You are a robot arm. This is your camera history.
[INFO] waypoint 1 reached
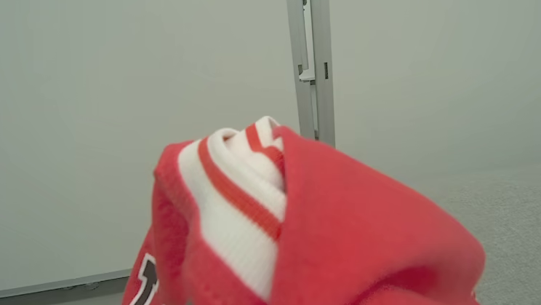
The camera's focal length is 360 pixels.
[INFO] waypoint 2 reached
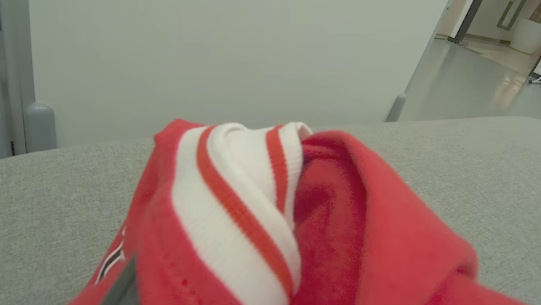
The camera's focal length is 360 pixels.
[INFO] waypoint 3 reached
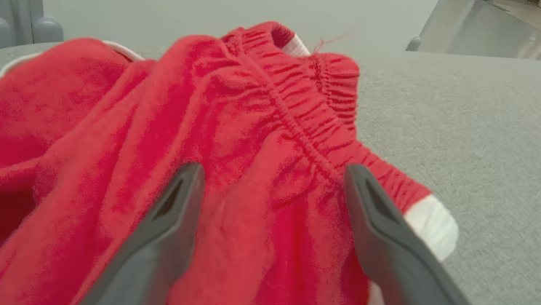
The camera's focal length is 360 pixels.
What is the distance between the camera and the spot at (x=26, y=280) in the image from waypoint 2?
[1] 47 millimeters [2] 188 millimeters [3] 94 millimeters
2
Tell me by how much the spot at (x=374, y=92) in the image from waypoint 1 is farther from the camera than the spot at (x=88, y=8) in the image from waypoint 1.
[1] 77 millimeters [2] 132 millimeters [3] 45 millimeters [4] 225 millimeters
2
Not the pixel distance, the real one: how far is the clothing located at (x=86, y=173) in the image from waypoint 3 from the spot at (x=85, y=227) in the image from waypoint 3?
15 millimeters
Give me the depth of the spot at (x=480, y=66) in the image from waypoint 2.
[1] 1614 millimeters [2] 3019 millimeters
2
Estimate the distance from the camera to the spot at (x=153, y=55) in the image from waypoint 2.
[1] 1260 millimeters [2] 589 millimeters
2
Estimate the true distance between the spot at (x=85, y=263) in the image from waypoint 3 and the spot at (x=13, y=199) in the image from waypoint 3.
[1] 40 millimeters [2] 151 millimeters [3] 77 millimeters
1
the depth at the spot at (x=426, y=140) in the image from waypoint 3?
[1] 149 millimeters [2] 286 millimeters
2
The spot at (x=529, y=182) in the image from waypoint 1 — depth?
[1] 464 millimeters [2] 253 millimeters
1
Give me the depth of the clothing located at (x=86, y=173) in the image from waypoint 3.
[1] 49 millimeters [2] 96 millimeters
2
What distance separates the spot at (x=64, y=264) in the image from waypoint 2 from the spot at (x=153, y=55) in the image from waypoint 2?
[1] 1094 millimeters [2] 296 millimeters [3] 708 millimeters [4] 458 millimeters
4
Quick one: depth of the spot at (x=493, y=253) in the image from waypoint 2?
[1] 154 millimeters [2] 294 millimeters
2
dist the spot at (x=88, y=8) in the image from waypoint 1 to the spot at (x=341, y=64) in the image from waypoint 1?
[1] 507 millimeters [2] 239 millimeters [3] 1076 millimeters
1
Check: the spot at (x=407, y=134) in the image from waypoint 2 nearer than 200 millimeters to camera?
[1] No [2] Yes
1
